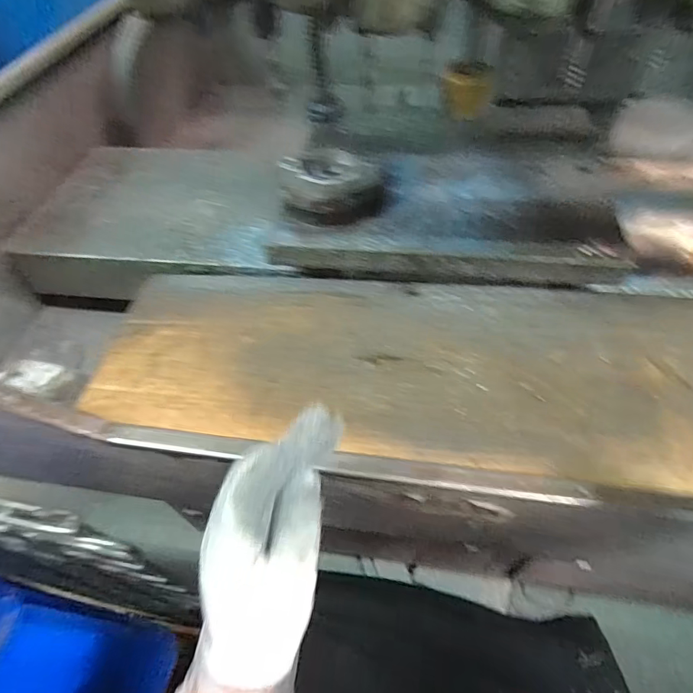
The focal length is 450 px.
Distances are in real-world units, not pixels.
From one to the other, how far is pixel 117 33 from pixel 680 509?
0.95m

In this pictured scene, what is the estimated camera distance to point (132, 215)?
59.4cm

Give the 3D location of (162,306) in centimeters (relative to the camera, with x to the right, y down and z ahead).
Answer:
(-19.6, -4.3, 47.8)

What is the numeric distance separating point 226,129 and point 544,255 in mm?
937

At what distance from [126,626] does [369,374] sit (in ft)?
0.99

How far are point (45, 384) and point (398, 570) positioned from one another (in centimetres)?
83.5

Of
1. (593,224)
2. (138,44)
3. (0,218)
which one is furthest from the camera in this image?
(138,44)

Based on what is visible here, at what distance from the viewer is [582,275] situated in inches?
16.42

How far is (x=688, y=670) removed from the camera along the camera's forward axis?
2.941 feet

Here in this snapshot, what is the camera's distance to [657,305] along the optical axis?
15.97 inches

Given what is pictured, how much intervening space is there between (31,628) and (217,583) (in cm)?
16.3

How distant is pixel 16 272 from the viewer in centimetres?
61.2

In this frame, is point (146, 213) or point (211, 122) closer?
point (146, 213)

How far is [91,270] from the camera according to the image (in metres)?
0.59

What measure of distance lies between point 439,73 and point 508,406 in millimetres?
286

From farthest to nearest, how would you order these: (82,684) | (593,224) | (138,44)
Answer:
(138,44) → (593,224) → (82,684)

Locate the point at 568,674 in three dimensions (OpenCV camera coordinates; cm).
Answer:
(25.2, 37.3, 50.9)

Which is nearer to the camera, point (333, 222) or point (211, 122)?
point (333, 222)

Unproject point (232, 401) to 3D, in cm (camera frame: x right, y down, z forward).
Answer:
(-10.2, 4.9, 39.7)

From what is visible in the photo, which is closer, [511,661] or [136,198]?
[511,661]

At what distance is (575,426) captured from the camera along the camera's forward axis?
348 millimetres

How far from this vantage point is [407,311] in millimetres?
430

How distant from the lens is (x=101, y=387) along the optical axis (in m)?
0.41
